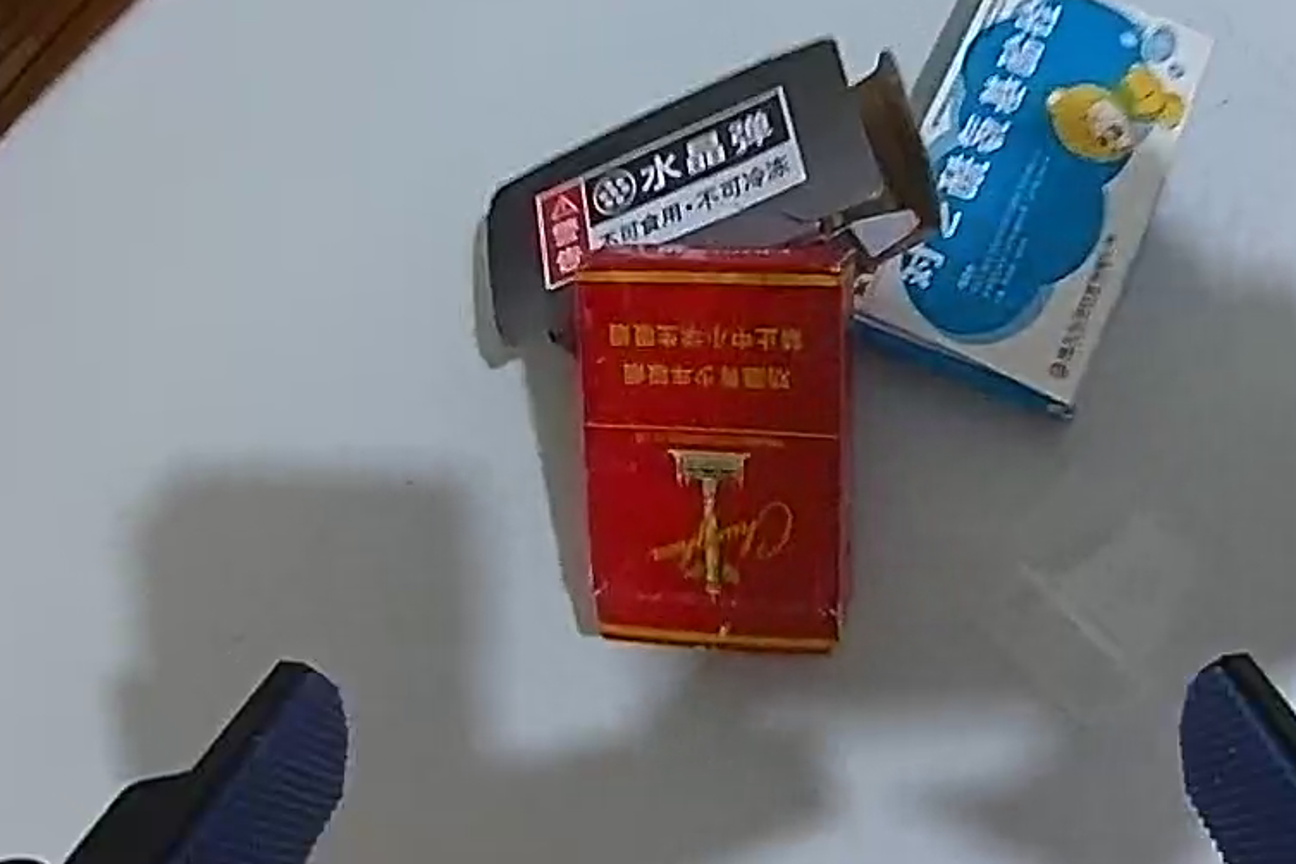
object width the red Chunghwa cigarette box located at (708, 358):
5.5 cm
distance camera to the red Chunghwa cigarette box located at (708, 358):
21.1 cm
